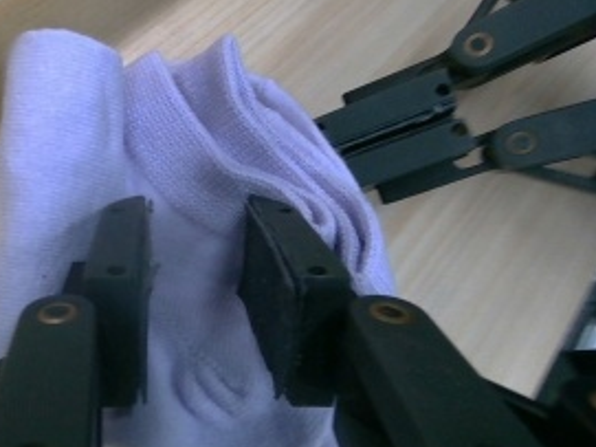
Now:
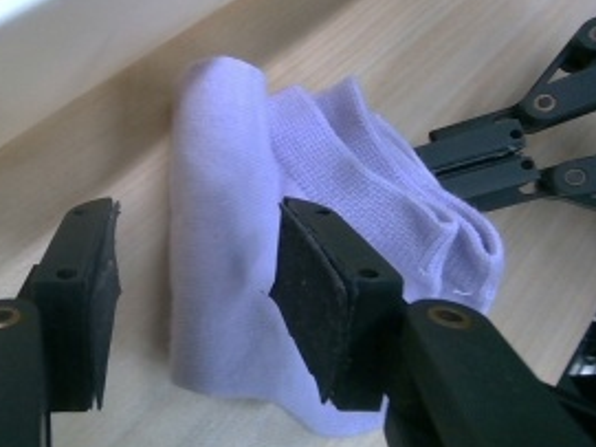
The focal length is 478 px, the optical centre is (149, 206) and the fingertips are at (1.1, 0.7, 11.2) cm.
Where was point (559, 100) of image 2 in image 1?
[497, 39]
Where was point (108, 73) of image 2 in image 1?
out of view
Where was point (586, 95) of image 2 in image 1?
[532, 30]
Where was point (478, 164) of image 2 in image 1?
[398, 132]
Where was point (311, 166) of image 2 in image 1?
[168, 164]
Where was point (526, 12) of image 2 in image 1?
out of view
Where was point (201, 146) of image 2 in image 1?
[30, 150]
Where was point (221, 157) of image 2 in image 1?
[54, 165]
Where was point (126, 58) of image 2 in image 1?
out of view
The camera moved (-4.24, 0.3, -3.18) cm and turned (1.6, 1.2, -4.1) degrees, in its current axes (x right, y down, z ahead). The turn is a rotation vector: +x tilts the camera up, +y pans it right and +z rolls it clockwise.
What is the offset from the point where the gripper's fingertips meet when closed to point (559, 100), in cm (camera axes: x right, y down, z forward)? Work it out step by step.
Match in image 1: (497, 39)
Lens distortion: small
Without the rotation = (497, 39) rotated by (-1.6, -1.2, 4.1) degrees = (489, 80)
Parallax in x = 489 - 559 = -70 px
Pixels from centre = 489 - 149 = 340 px
Depth = (focal length × move right - pixels from centre × move ahead) / parallax = (478 × (-4.24) - 340 × (-3.18)) / (-70) = (-2026.72 - (-1081.2)) / (-70) = -945.52 / (-70) = 13.5 cm
Right of the camera = (x - centre x) × depth / focal length = (559 - 149) × 13.5 / 478 = 11.6 cm
Down from the camera = (y - centre y) × depth / focal length = (100 - 206) × 13.5 / 478 = -3.0 cm
Offset = (right, down, depth) - fingertips = (11.6, -3.0, 13.5) - (1.1, 0.7, 11.2) = (10.5, -3.7, 2.3) cm
Would the fingertips close on that exact spot? no
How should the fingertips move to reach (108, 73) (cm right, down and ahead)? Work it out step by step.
Match in image 1: out of view, so can't triangulate
Depth ≈ 13.4 cm
Right of the camera = (x - centre x) × depth / focal length = (108 - 149) × 13.4 / 478 = -1.1 cm
Down from the camera = (y - centre y) × depth / focal length = (73 - 206) × 13.4 / 478 = -3.7 cm
Offset = (right, down, depth) - fingertips = (-1.1, -3.7, 13.4) - (1.1, 0.7, 11.2) = (-2.2, -4.4, 2.2) cm
Would the fingertips close on that exact spot? no
